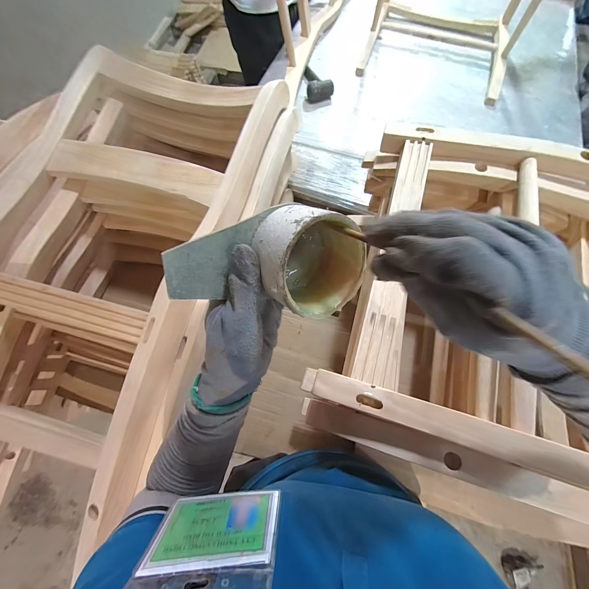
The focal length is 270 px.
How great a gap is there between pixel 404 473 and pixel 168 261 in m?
0.601

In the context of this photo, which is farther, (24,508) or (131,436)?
(24,508)

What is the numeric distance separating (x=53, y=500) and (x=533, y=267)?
1.805 metres

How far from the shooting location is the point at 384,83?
0.927 meters

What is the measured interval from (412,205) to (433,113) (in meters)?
0.707

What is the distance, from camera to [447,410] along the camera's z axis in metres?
0.288

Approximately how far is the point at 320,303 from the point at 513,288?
0.441 feet

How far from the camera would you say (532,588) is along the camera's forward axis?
110.6 centimetres

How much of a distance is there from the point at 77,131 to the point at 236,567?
30.76 inches

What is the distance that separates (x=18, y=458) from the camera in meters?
0.565

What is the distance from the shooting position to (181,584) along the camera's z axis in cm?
17.8

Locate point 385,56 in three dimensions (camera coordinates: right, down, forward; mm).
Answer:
(331, -864, 980)

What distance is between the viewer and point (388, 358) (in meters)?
0.479

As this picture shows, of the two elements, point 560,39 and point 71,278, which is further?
point 560,39

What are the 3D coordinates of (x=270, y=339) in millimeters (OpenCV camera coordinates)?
(-22, 41, 248)

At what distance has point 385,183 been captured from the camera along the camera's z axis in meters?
0.509

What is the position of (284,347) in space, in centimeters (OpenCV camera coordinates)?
(-2.3, 12.3, 62.9)

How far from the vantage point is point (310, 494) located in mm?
246

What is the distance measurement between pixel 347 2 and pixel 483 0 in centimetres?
56.3

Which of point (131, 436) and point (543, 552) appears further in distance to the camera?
point (543, 552)

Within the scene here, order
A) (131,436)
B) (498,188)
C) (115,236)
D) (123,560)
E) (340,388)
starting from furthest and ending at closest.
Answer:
(115,236) > (498,188) > (131,436) > (340,388) > (123,560)

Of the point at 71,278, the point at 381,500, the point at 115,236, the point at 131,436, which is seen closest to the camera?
the point at 381,500

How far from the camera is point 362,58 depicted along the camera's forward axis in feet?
3.086
